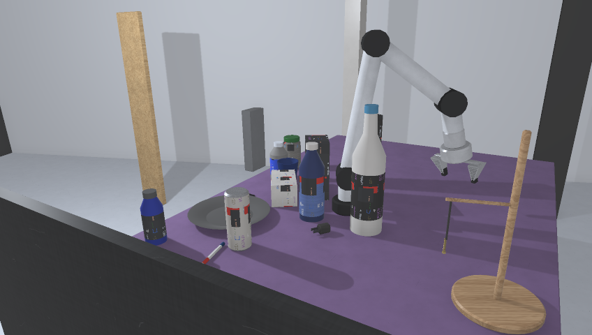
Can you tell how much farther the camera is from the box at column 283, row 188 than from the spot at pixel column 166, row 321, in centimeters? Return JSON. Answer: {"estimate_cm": 64.1}
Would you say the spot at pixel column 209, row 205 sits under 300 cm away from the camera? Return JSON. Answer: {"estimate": true}
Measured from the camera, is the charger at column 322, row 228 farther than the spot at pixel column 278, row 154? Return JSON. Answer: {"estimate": false}
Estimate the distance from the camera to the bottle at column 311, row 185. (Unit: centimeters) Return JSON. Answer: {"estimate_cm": 95.5}
